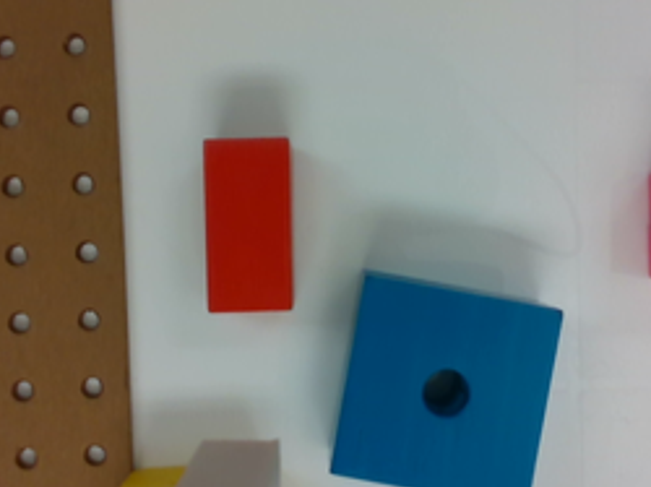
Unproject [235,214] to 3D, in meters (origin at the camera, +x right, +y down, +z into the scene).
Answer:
(-0.030, -0.010, 0.266)

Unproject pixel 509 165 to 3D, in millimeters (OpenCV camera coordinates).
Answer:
(67, -29, 295)

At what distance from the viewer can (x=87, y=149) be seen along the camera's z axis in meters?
0.29

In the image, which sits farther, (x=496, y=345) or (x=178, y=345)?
(x=178, y=345)

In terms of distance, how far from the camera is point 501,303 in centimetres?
26.7

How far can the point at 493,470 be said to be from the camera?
0.879 ft

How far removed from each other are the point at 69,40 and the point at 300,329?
5.32 inches

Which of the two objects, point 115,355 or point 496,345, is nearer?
point 496,345

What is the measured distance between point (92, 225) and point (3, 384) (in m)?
0.07

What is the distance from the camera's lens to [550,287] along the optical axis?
0.970 feet

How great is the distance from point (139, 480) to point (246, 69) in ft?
0.50

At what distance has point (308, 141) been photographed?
0.29 metres

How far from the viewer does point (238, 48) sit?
0.965ft

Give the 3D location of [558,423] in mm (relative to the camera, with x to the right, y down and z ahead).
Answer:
(86, 66, 296)

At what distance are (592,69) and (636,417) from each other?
5.08 inches

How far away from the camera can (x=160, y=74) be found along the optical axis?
0.29 m

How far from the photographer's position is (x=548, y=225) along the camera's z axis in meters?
0.29

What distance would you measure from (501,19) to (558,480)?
0.560ft

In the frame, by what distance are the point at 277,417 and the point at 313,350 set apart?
0.094ft

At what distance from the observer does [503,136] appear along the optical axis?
29.5 cm
